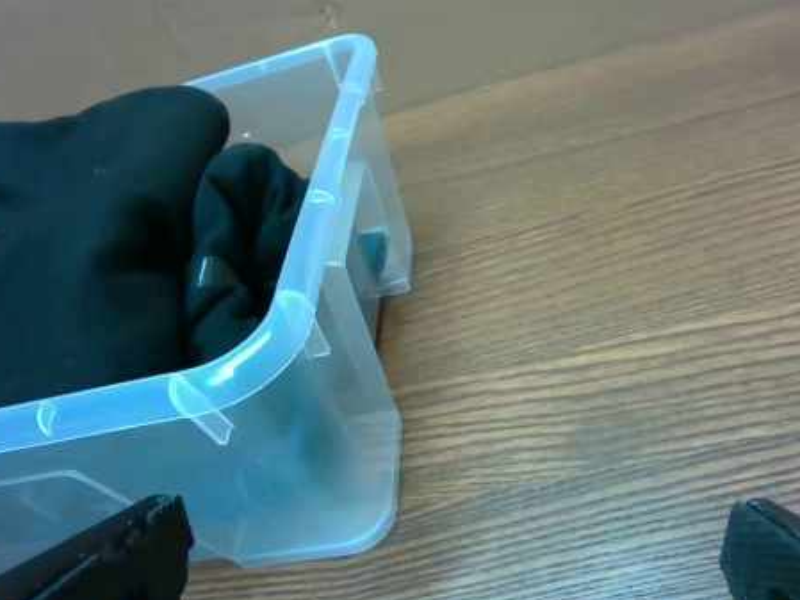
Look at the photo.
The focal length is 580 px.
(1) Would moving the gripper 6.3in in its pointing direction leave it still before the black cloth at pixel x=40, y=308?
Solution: no
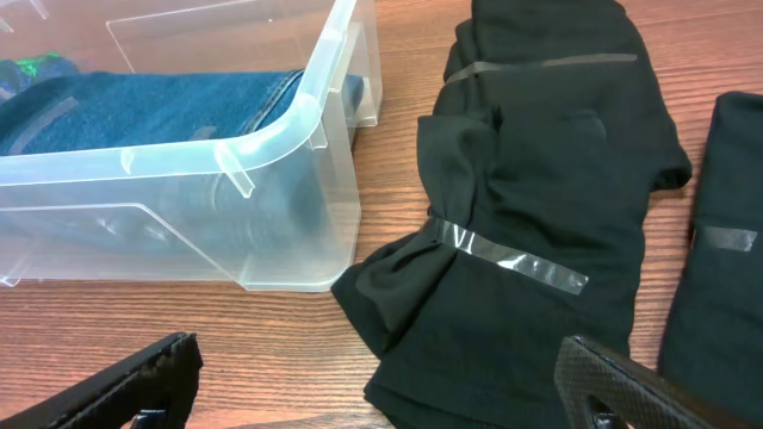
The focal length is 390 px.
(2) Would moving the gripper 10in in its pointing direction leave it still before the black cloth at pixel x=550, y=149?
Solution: no
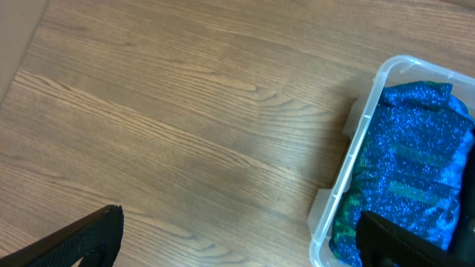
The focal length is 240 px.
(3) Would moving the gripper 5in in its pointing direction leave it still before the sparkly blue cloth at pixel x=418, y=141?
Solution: yes
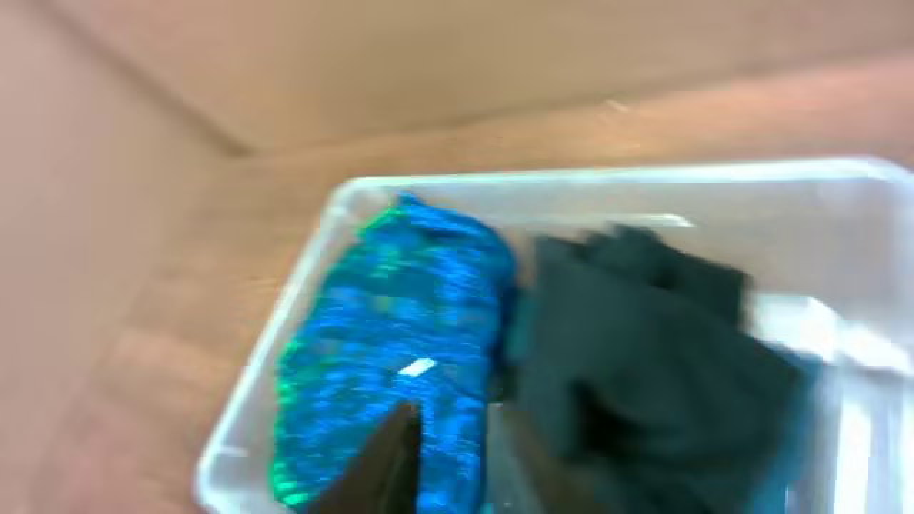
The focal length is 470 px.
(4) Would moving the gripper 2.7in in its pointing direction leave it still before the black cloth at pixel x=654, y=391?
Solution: yes
